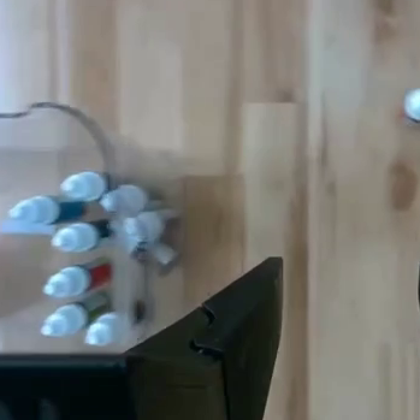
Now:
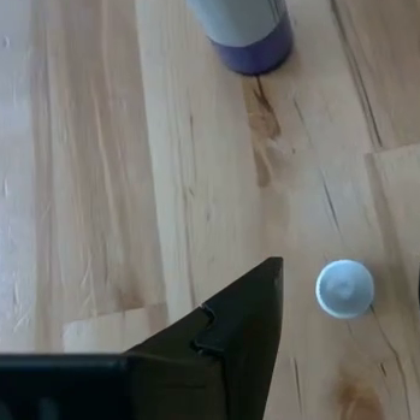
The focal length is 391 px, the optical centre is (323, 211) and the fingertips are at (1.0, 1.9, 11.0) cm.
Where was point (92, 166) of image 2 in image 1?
[271, 6]
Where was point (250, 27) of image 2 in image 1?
out of view
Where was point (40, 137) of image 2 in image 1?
out of view
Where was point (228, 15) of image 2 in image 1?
out of view
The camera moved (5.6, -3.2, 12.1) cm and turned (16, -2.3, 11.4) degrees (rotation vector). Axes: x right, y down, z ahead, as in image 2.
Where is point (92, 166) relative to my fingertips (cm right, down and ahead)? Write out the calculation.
Match in image 1: (271, 6)
Lens distortion: small
With the camera's turn undone = (271, 6) rotated by (-16, 2.3, -11.4) degrees = (266, 141)
Shift in x = 266 − 92 = 174 px
Pixels from centre = 266 − 323 = -57 px
Depth = (focal length × move right − pixels from centre × move ahead) ÷ shift = (391 × 5.6 − (-57) × 12.1) ÷ 174 = (2189.6 − (-689.7)) ÷ 174 = 2879.3 ÷ 174 = 16.5 cm
Right of the camera = (x − centre x) × depth ÷ focal length = (92 − 323) × 16.5 ÷ 391 = -9.7 cm
Down from the camera = (y − centre y) × depth ÷ focal length = (166 − 211) × 16.5 ÷ 391 = -1.9 cm
Offset = (right, down, depth) − fingertips = (-9.7, -1.9, 16.5) − (1.0, 1.9, 11.0) = (-10.7, -3.8, 5.5) cm
Between the fingers? no
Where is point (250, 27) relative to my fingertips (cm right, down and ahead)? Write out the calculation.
Match in image 1: out of view, so can't triangulate
Depth by eye ≈ 14.1 cm
Right of the camera = (x − centre x) × depth ÷ focal length = (250 − 323) × 14.1 ÷ 391 = -2.6 cm
Down from the camera = (y − centre y) × depth ÷ focal length = (27 − 211) × 14.1 ÷ 391 = -6.6 cm
Offset = (right, down, depth) − fingertips = (-2.6, -6.6, 14.1) − (1.0, 1.9, 11.0) = (-3.6, -8.5, 3.1) cm
Between the fingers? no
